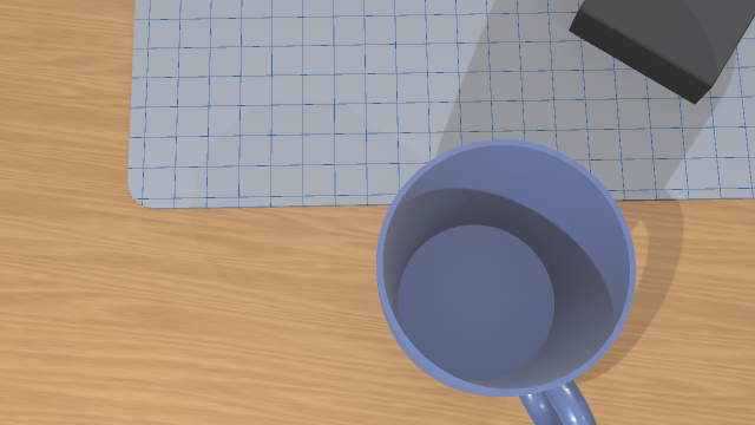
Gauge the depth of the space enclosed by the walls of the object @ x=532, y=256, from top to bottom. 9.2 centimetres
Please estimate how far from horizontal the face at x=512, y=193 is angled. 86 deg
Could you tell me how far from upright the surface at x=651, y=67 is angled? 0 deg
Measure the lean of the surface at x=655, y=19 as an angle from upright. 90 deg
